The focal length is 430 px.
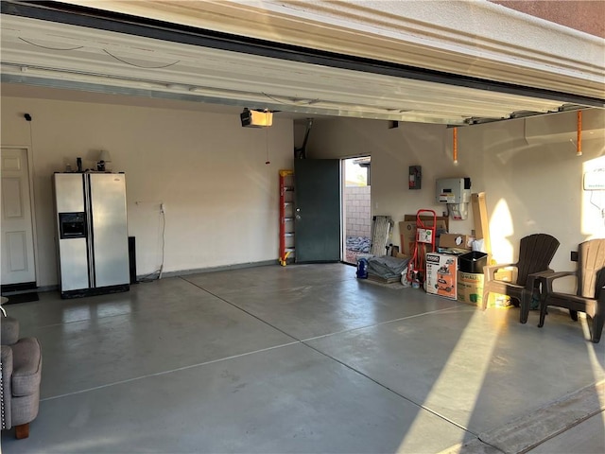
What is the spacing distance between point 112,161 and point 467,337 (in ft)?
19.2

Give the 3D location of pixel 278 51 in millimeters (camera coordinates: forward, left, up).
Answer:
(1943, 108, 784)

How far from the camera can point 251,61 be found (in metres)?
2.65

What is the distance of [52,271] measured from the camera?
6.69 meters

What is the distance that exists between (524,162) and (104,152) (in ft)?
19.6

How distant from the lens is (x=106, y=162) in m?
6.82

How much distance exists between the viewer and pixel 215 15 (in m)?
1.54

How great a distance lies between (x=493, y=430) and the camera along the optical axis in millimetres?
2672

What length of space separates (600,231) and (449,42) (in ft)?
12.7

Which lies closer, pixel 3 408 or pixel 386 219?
pixel 3 408

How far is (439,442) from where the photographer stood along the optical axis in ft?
8.44

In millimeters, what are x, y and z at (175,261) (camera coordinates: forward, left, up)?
(7723, 2259, -613)

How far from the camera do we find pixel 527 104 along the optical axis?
436 cm

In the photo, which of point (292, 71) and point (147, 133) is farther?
point (147, 133)

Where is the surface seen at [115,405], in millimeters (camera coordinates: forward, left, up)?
(3070, 1319, -1259)

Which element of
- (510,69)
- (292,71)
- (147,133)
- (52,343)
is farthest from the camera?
(147,133)

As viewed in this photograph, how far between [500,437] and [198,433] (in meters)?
1.84

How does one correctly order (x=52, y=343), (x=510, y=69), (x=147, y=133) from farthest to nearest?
(x=147, y=133) > (x=52, y=343) > (x=510, y=69)

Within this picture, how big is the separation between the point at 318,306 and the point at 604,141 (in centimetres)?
370

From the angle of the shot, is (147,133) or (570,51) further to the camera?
(147,133)

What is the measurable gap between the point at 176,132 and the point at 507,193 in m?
5.35

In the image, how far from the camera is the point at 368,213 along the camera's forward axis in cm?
1060

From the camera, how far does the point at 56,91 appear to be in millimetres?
6074
